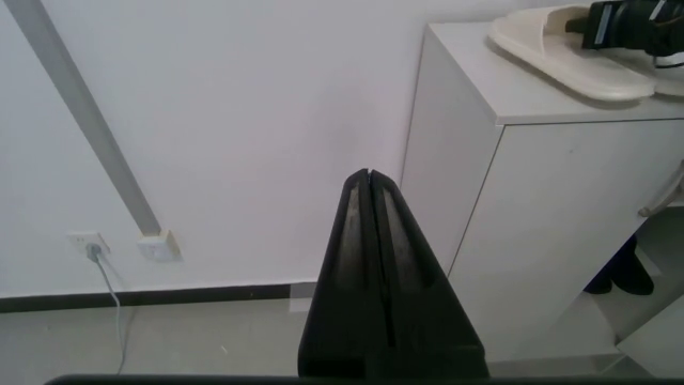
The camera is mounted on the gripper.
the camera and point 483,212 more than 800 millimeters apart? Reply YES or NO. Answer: NO
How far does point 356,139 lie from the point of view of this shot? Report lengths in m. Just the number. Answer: 0.617
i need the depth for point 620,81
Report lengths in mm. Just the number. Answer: 305
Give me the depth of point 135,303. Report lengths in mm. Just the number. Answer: 914
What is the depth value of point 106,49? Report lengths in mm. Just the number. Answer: 492
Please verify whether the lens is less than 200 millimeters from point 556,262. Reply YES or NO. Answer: NO
